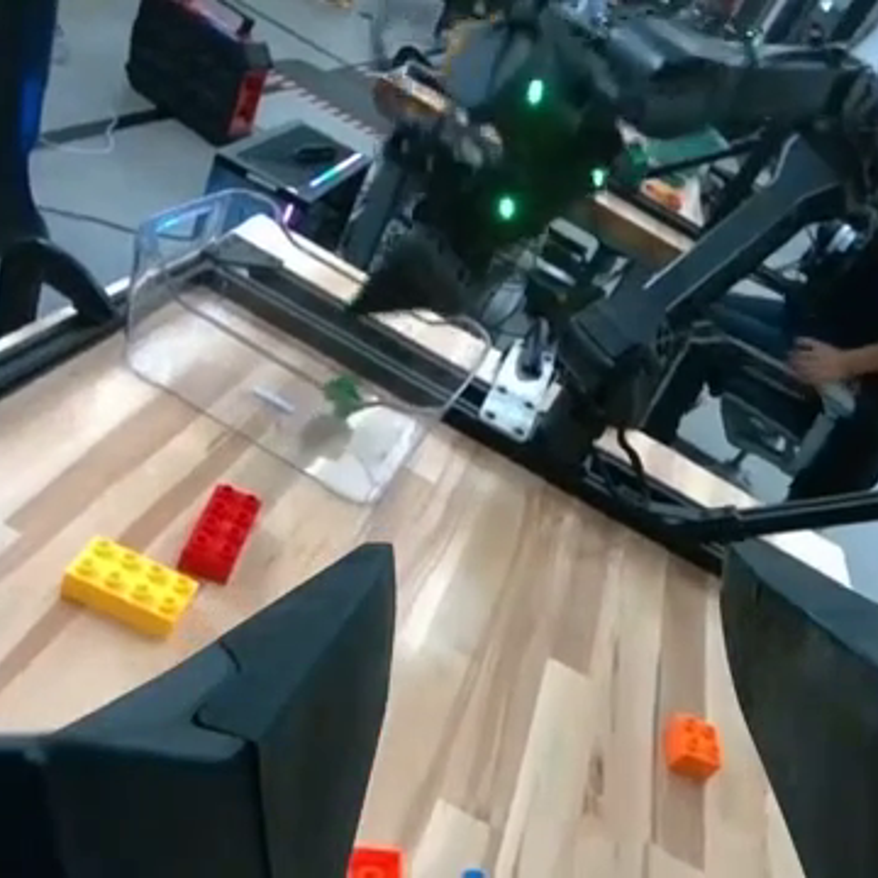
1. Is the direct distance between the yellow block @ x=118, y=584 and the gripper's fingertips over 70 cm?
No
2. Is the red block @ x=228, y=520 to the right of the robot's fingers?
No
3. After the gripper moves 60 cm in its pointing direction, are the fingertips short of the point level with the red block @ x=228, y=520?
No
